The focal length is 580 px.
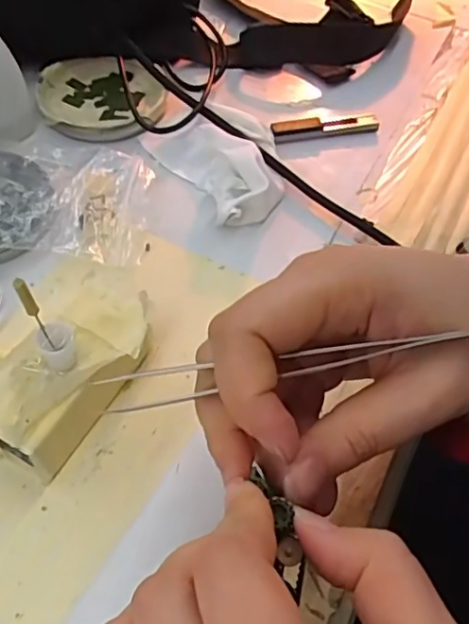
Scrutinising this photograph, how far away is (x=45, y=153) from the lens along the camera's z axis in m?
0.333

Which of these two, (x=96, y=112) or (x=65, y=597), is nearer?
(x=65, y=597)

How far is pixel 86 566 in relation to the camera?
0.713ft

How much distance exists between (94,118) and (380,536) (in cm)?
30.8

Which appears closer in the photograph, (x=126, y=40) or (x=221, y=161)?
(x=221, y=161)

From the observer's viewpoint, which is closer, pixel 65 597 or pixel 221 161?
pixel 65 597

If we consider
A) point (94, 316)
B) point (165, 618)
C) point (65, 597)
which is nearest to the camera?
point (165, 618)

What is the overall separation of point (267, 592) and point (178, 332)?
171 millimetres

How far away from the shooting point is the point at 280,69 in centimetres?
40.6

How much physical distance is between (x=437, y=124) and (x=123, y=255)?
0.216 m

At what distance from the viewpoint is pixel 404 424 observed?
175mm

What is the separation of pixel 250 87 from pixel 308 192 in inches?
4.33

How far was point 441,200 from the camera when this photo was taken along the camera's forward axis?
33.4 centimetres

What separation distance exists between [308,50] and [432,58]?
9.7 centimetres

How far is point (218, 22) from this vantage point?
43.6 cm

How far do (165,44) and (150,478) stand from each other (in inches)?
11.54

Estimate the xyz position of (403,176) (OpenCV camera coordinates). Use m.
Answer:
(0.099, -0.079, 0.348)

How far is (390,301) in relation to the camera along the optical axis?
177mm

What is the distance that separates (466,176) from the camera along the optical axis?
1.146 feet

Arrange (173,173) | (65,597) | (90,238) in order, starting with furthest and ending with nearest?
(173,173), (90,238), (65,597)

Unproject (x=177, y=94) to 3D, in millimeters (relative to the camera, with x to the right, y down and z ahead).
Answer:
(-36, -134, 368)

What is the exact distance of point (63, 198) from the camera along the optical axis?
31.0 centimetres

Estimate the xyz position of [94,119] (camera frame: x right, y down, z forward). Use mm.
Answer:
(-88, -119, 369)
